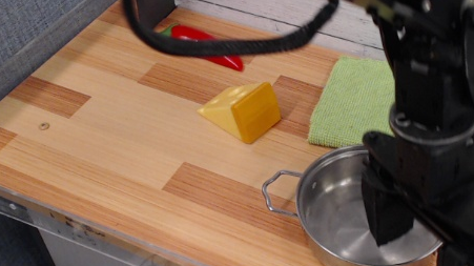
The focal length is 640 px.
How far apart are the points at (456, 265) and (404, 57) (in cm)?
10.6
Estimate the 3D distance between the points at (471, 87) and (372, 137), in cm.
9.9
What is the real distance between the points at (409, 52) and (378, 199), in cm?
10.9
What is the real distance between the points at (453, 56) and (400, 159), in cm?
6.6
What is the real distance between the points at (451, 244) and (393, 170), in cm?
4.7
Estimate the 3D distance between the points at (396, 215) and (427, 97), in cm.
11.9
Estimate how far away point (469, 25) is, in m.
0.238
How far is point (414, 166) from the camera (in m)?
0.308
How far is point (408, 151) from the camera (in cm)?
30.7
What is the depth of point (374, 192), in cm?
35.3
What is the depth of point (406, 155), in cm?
31.0
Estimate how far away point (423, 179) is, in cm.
30.6
